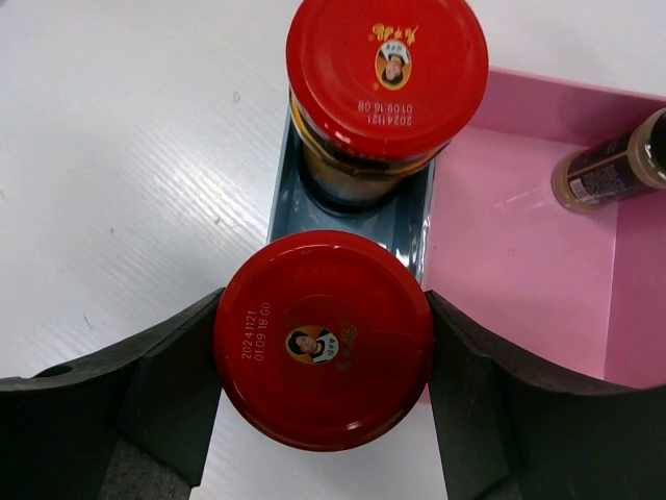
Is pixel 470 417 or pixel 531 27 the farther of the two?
pixel 531 27

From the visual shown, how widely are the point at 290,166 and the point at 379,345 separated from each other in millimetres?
120

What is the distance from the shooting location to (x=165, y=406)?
0.091 meters

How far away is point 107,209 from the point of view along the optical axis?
0.827ft

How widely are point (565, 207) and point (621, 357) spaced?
3.92 inches

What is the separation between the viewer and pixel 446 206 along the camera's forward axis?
0.264 meters

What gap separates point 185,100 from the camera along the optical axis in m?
0.262

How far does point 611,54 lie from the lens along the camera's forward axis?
28.6cm

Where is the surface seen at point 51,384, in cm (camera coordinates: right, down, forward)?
(-4.5, 2.1, 6.2)

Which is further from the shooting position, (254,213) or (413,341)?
(254,213)

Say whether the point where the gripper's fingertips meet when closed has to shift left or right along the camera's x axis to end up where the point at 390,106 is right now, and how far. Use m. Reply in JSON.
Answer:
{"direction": "right", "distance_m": 0.021}

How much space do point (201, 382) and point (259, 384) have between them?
0.016 m

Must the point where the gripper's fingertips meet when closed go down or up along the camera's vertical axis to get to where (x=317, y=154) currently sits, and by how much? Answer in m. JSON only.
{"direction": "up", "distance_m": 0.054}

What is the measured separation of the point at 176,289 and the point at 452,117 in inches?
7.69

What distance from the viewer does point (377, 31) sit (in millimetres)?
127

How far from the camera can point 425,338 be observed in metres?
0.119

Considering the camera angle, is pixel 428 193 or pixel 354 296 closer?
pixel 354 296

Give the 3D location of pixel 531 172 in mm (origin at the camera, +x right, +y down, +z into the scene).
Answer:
(125, -49, 270)

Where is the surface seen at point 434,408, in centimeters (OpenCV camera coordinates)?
(2.8, 5.0, 12.5)

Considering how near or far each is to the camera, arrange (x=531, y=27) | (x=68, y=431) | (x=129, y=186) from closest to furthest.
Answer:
(x=68, y=431), (x=129, y=186), (x=531, y=27)

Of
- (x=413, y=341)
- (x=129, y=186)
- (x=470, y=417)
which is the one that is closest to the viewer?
(x=470, y=417)

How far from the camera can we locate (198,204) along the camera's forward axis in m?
0.256

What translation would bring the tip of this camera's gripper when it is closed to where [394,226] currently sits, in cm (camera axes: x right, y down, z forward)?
(3.9, -3.2, 10.5)

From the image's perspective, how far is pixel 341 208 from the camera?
235 mm

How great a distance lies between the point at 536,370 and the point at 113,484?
3.21 inches

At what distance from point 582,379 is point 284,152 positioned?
0.504ft

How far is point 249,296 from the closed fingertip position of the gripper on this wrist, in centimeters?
3.8
